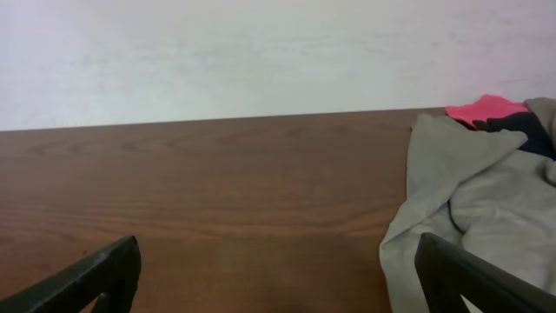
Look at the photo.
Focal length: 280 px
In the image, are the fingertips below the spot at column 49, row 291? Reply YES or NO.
NO.
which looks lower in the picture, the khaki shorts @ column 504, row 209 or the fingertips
The fingertips.
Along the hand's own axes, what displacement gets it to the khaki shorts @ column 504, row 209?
Right by 24.4 centimetres; down by 10.6 centimetres; forward by 17.9 centimetres.
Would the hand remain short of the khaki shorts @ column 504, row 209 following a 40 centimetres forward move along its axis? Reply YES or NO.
NO.
